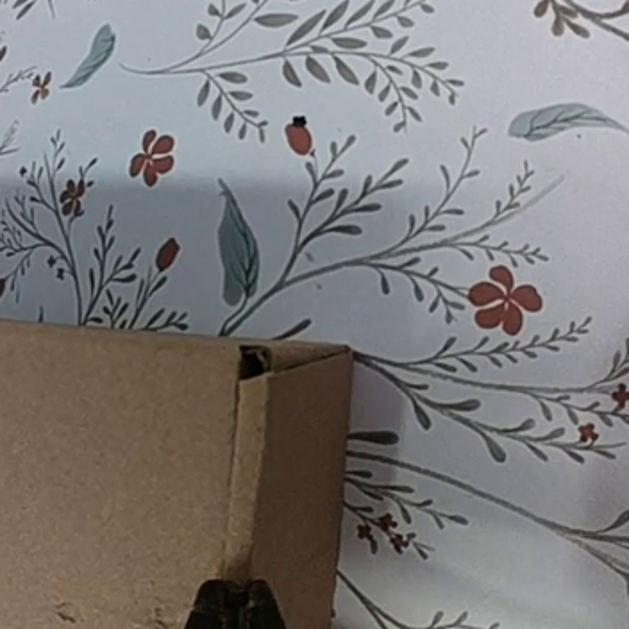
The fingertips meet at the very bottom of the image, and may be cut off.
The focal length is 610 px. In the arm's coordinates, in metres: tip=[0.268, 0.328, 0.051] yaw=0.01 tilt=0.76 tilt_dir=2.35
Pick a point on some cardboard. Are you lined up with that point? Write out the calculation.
Cardboard: at (20, 495)
Spot straight below the gripper: (280, 575)
Offset right in the picture ≈ -0.050 m
Offset up in the picture ≈ 0.012 m
Picture right, in the arm's axes = (cos(yaw), sin(yaw)) = (cos(0.01), sin(0.01)) = (1.000, 0.010)
Picture up, in the arm's axes = (-sin(yaw), cos(yaw)) = (-0.010, 1.000)
Move = offset right × picture right + offset up × picture up = -0.050 × (1.000, 0.010) + 0.012 × (-0.010, 1.000) = (-0.050, 0.011) m
Target = tip + move = (0.268, 0.328) + (-0.050, 0.011) = (0.218, 0.339) m
Distance to move = √((-0.050)² + 0.011²) = 0.051 m
Lined up (within 0.02 m)? 0.051 ≥ 0.02, so no
